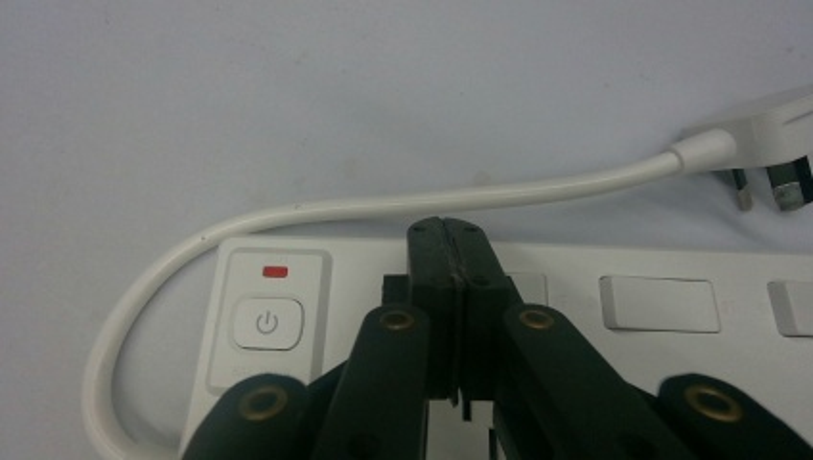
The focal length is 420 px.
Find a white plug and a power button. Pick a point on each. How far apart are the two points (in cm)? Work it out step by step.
White plug: at (766, 144), depth ≈ 11.8 cm
Power button: at (267, 322), depth ≈ 10.8 cm
Offset in the image plane ≈ 14.7 cm
Depth offset = 11.8 - 10.8 = 1.0 cm
Total distance = √(offset in the image plane² + depth offset²) = √(14.7² + 1.0²) = 14.7 cm
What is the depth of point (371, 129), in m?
0.158
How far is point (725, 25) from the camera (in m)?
0.170
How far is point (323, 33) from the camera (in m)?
0.174
